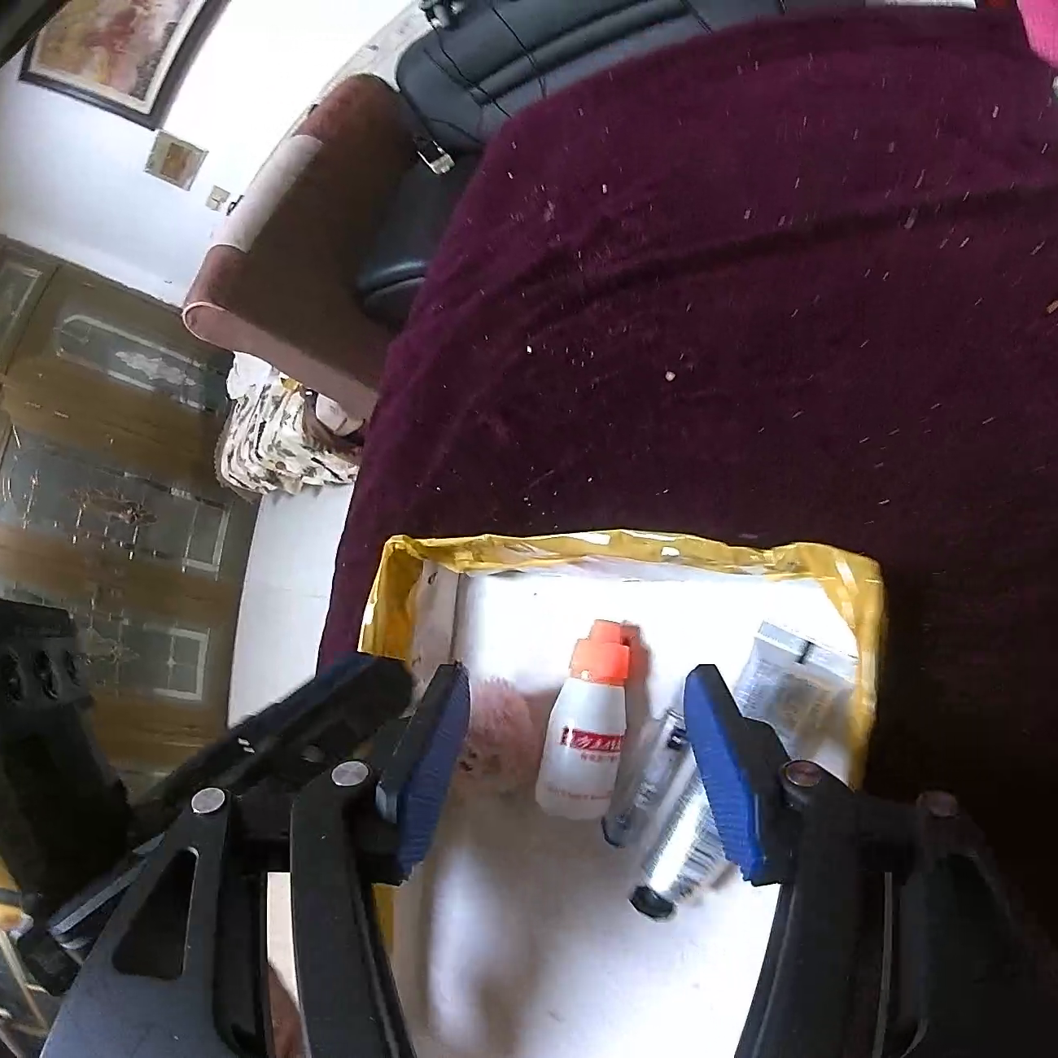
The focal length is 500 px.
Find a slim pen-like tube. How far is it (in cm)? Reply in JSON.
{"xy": [649, 770], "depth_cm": 15.1}
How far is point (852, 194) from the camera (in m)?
0.156
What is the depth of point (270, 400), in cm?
163.5
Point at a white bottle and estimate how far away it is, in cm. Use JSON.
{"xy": [585, 752], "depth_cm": 15.0}
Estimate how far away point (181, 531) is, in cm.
210.8
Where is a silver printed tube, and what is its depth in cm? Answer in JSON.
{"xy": [779, 692], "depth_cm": 13.6}
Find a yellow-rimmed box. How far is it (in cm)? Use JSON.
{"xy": [865, 642], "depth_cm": 10.2}
